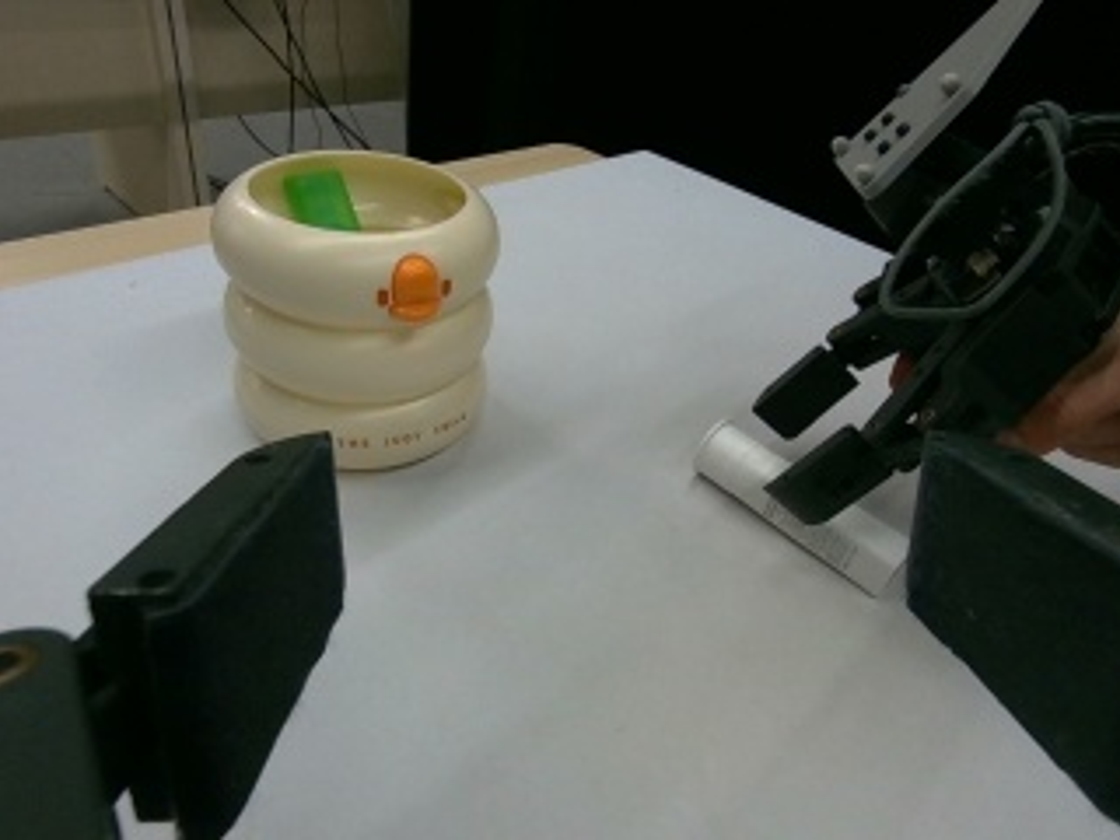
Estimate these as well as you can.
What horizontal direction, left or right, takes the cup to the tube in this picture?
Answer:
Right
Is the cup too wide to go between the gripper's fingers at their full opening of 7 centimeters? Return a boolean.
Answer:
True
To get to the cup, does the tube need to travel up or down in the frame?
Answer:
Up
